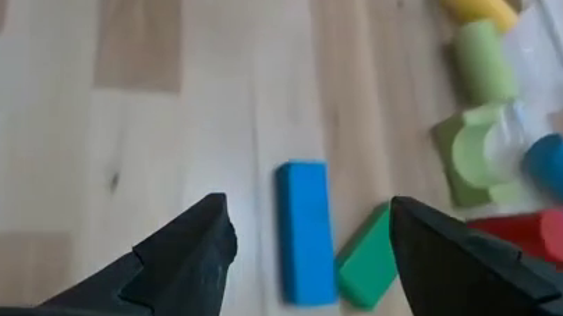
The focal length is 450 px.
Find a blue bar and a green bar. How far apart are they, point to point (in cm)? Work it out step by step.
Blue bar: pixel (304, 231), depth ~ 23.7 cm
Green bar: pixel (365, 261), depth ~ 24.5 cm
Gap in the image plane ~ 3.8 cm
Depth gap = 24.5 - 23.7 = 0.8 cm
Distance = sqrt(gap in the image plane**2 + depth gap**2) = sqrt(3.8**2 + 0.8**2) = 3.9 cm
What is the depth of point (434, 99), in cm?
32.3
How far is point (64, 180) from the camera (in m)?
0.21
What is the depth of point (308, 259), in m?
0.23
